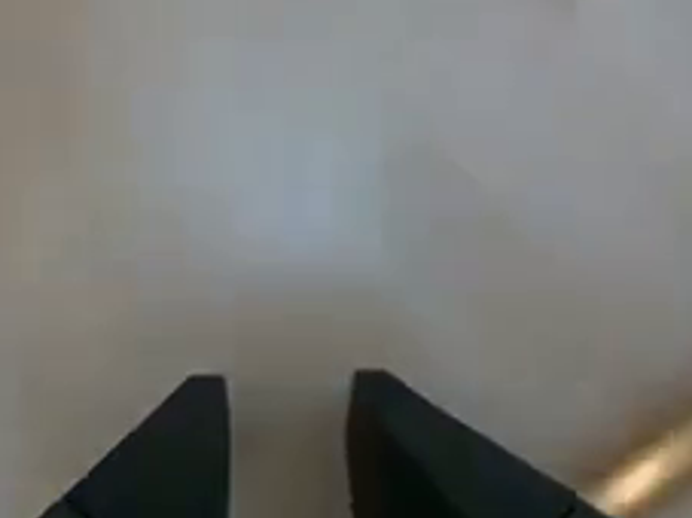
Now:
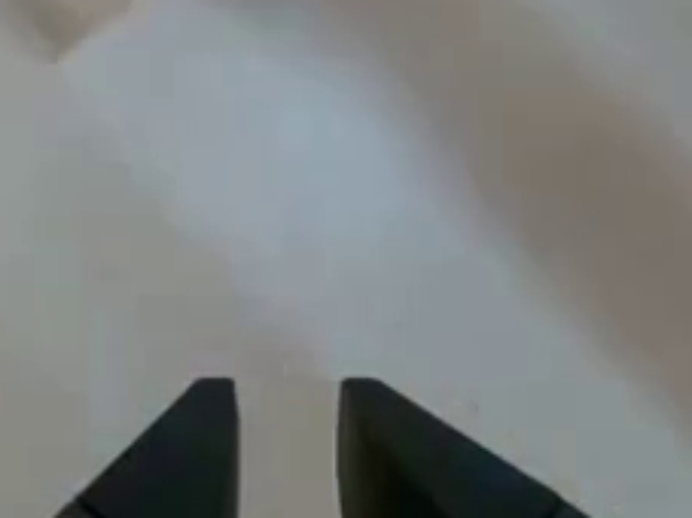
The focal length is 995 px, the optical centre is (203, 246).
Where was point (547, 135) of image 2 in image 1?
out of view
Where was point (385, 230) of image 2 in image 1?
out of view
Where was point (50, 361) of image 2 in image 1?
out of view
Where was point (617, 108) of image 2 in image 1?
out of view
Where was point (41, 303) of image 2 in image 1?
out of view
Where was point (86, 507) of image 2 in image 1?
on the gripper
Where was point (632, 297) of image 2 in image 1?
out of view
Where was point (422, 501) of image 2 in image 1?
on the gripper
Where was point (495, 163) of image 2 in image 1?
out of view
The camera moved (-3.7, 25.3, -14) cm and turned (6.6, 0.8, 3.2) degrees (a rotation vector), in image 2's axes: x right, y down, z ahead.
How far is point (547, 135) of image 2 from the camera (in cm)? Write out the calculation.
In image 1: out of view, so can't triangulate
Depth ≈ 20.2 cm
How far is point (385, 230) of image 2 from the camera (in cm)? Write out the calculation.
In image 1: out of view, so can't triangulate
Depth ≈ 19.9 cm
